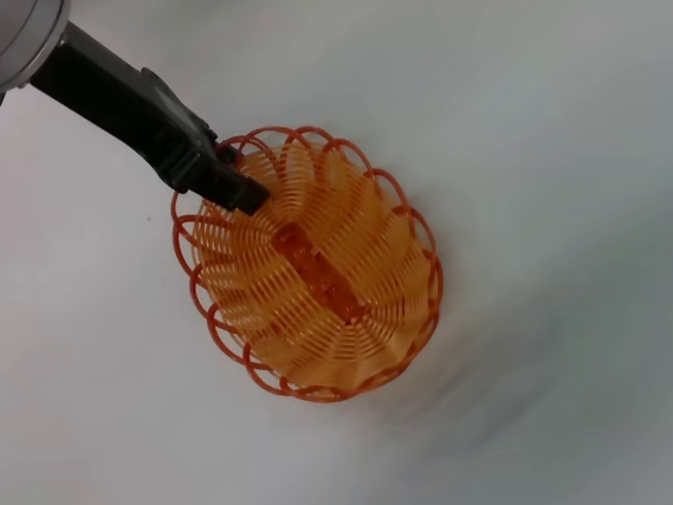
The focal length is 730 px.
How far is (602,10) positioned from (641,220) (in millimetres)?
108

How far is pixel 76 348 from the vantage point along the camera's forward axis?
0.39 metres

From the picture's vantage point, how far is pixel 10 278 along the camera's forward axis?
1.348 feet

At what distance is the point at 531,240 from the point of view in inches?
13.90

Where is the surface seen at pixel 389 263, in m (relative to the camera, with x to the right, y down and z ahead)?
(0.025, 0.005, 0.340)

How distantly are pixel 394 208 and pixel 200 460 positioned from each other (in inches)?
6.26

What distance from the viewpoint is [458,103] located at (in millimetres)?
373

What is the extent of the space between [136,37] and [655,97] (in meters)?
0.28

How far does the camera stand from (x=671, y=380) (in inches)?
12.99

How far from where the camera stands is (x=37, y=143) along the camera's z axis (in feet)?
1.39

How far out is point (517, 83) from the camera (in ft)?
1.21

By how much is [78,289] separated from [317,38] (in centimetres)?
18.8

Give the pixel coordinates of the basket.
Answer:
(324, 293)

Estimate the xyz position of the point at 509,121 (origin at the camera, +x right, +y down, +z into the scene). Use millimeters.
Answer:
(85, -65, 366)

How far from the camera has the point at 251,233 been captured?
0.34m
